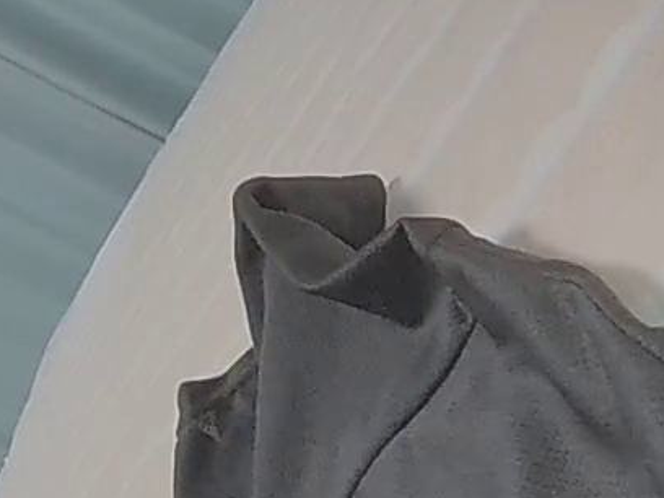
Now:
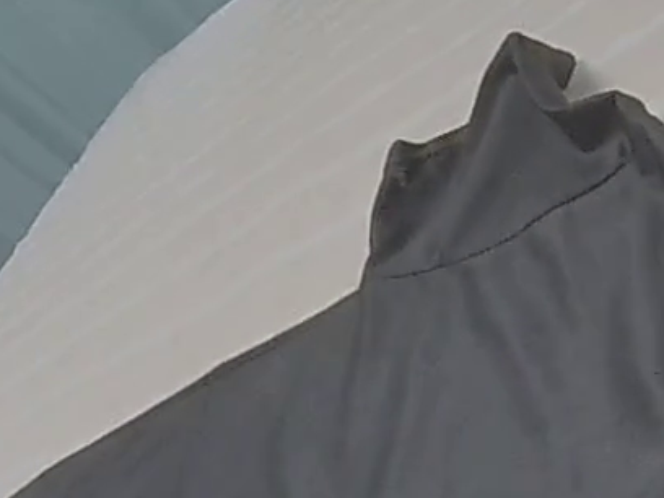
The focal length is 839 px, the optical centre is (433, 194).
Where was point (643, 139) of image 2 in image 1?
[471, 288]
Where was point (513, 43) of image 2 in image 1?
[249, 198]
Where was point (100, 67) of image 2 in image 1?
[24, 340]
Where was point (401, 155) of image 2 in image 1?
[197, 401]
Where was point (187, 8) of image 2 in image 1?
[88, 252]
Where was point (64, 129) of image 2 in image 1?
[13, 414]
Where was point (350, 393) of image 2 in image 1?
out of view
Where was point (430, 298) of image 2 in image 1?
out of view
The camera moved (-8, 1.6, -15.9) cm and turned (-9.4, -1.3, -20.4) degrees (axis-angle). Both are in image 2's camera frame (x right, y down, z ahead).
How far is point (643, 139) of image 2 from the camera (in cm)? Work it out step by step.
Match in image 1: (471, 288)
Lens distortion: small
Corrected for the turn = (471, 288) rotated by (9.4, 1.3, 20.4) degrees = (479, 163)
Shift in x = 479 - 643 = -164 px
Pixels from centre = 479 - 433 = 46 px
Depth = (focal length × move right - pixels from centre × move ahead) / shift = (839 × (-8) - 46 × (-15.9)) / (-164) = (-6712 - (-731.4)) / (-164) = -5980.6 / (-164) = 36.5 cm
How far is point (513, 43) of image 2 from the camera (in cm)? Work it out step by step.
Match in image 1: (249, 198)
Lens distortion: small
Corrected for the turn = (249, 198) rotated by (9.4, 1.3, 20.4) degrees = (300, 0)
Shift in x = 300 - 513 = -213 px
Pixels from centre = 300 - 433 = -133 px
Depth = (focal length × move right - pixels from centre × move ahead) / shift = (839 × (-8) - (-133) × (-15.9)) / (-213) = (-6712 - 2114.7) / (-213) = -8826.7 / (-213) = 41.4 cm
